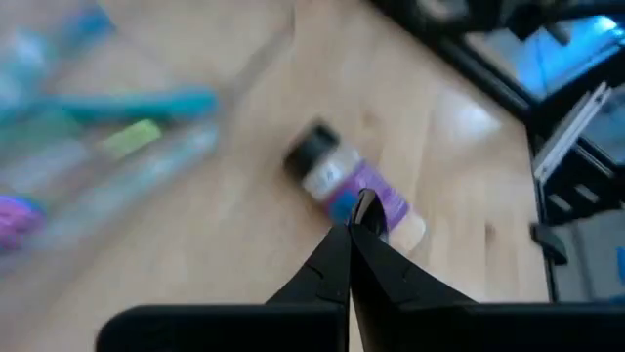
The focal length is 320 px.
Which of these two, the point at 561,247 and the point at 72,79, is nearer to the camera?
the point at 72,79

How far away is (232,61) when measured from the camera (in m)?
0.273

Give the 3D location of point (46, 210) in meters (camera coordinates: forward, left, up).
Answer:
(0.160, 0.137, -0.016)

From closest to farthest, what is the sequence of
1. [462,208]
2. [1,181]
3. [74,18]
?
[1,181] → [74,18] → [462,208]

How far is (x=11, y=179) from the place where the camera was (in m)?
0.159

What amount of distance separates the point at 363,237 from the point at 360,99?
262 millimetres

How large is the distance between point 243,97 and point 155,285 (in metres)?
0.156

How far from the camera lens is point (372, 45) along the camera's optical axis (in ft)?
1.299

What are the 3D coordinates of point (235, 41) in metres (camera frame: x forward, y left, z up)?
(0.286, 0.072, 0.125)

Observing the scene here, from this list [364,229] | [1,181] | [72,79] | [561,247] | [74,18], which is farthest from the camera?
[561,247]

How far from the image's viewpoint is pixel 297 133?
269mm

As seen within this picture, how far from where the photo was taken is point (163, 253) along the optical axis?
0.584ft

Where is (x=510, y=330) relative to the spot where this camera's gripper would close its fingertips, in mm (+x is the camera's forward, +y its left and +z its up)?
(-74, -12, 2)

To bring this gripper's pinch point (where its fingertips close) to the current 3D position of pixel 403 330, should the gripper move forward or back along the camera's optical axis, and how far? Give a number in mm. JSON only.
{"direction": "back", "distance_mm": 55}

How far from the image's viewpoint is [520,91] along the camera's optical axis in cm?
50.4

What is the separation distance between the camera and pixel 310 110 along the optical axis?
11.37 inches

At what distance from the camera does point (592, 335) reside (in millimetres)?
35

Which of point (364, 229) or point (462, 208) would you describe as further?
point (462, 208)

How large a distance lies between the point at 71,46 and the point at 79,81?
0.031m

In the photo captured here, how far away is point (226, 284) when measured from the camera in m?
0.186

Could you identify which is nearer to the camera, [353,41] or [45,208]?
[45,208]

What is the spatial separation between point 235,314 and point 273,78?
0.274 m

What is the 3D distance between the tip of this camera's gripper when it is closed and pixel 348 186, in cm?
10.3

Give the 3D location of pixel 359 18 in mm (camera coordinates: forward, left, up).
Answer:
(412, -59, 211)

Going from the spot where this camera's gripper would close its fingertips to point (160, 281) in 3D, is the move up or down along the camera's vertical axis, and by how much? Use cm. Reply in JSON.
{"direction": "down", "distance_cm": 3.6}

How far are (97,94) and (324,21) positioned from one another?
0.261 meters

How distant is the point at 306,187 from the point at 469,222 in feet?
0.642
